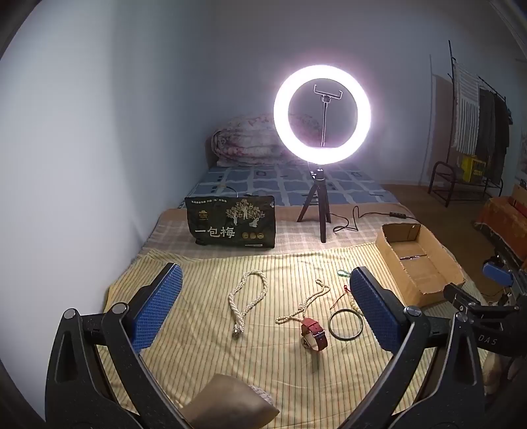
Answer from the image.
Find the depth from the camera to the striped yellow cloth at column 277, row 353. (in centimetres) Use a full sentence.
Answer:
The distance between the lens and the striped yellow cloth at column 277, row 353 is 27.8 cm.
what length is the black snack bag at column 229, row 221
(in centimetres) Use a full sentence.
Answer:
The physical length of the black snack bag at column 229, row 221 comes to roughly 23.6 cm.
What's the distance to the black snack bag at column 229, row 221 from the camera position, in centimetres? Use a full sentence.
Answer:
The distance between the lens and the black snack bag at column 229, row 221 is 52.3 cm.
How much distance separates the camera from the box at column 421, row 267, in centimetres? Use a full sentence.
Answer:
Looking through the camera, the box at column 421, row 267 is about 40.6 cm away.
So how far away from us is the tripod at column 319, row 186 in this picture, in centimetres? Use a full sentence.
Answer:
Along the camera's viewing axis, the tripod at column 319, row 186 is 54.8 cm out.
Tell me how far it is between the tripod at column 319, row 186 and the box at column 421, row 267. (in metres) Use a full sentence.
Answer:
The straight-line distance between the tripod at column 319, row 186 and the box at column 421, row 267 is 0.374 m.
